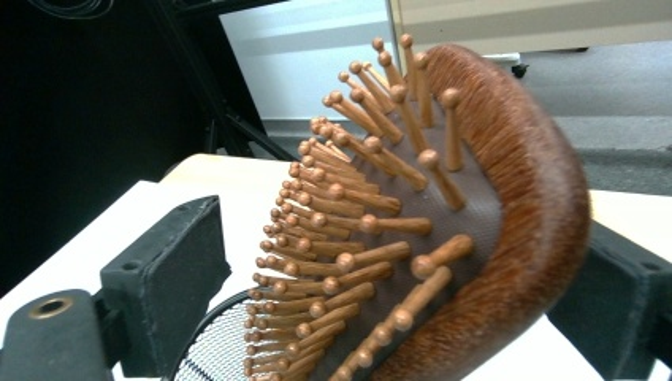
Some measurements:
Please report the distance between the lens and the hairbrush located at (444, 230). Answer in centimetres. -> approx. 5.7 cm
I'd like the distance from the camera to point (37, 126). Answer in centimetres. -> approx. 105.7 cm
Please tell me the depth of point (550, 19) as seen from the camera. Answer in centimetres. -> approx. 103.3 cm
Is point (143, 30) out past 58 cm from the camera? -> yes
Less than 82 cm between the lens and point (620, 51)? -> no
